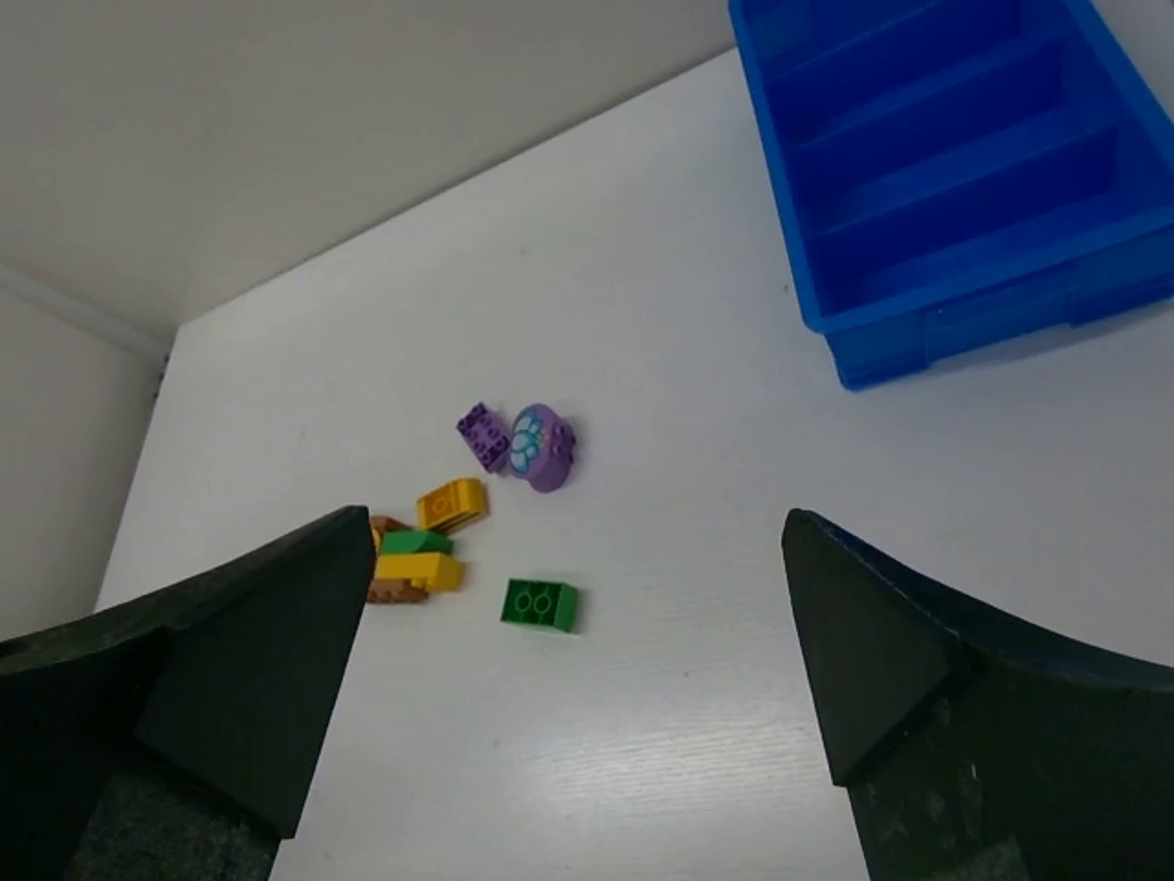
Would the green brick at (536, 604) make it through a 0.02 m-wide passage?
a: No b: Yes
a

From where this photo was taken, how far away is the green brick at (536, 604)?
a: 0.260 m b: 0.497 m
b

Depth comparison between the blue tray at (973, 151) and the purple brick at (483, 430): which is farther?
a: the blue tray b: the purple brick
b

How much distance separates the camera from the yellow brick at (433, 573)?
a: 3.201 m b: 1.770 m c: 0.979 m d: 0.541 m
d

